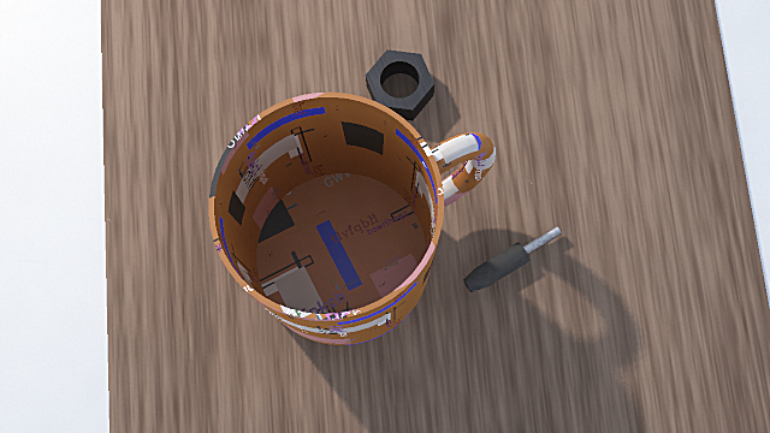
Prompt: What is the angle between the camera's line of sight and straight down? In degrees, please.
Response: 15

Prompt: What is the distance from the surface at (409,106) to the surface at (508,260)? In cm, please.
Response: 8

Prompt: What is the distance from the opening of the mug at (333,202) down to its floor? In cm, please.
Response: 8

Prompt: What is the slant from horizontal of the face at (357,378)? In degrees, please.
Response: 0

